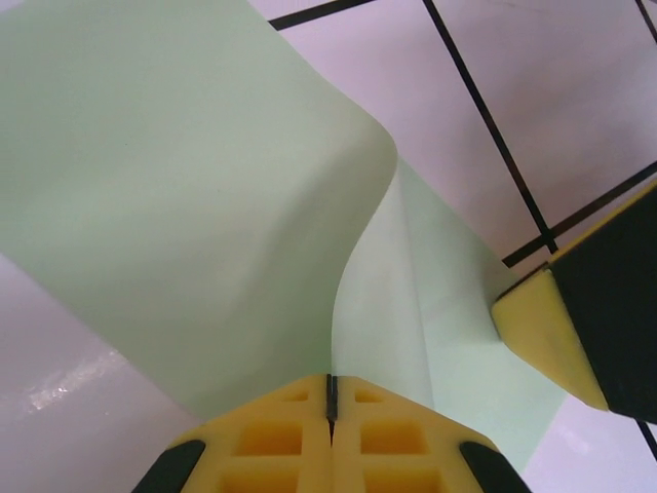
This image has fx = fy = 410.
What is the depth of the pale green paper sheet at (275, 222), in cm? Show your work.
Real size ≈ 9.8 cm
Edges: (146, 374), (368, 115)
Apparent size = sqrt((368 - 146)^2 + (374 - 115)^2) = 341 px
Depth = focal length * real size / apparent size = 410 * 9.8 / 341 = 11.8 cm
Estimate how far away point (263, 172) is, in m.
0.116
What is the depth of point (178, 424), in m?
0.102
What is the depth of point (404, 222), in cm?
12.6
